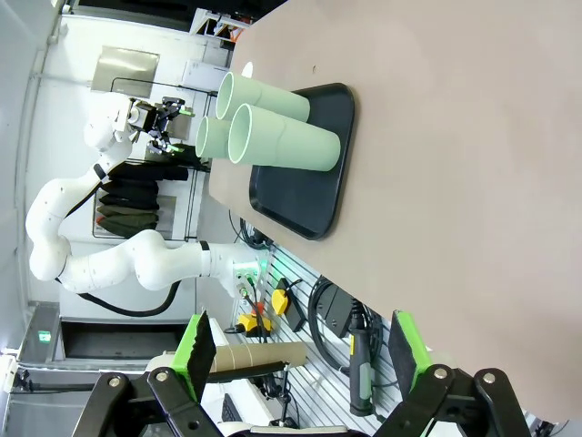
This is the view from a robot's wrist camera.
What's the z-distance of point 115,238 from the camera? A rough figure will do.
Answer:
4007 mm.
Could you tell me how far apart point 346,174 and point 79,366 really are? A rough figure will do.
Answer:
4647 mm.
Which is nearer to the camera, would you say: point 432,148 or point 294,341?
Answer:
Point 432,148.
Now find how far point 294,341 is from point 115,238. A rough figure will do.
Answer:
3938 mm.
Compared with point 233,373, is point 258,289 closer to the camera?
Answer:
No.
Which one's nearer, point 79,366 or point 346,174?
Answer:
Point 346,174.
